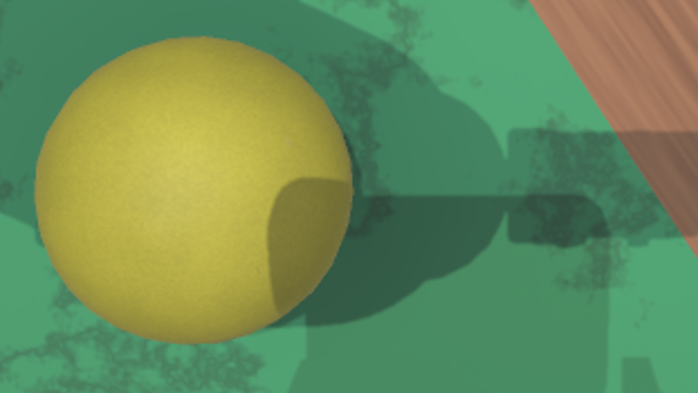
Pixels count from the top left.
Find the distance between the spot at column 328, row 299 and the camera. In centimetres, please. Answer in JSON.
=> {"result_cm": 25.7}
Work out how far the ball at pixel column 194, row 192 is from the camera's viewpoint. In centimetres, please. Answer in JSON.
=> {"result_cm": 18.3}
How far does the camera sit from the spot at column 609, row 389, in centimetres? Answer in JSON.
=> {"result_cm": 25.5}
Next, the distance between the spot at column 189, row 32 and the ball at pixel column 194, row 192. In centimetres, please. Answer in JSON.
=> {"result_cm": 7.1}
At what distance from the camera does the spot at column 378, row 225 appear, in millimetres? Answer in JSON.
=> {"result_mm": 249}
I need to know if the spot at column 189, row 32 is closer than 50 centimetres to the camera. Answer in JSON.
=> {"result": true}
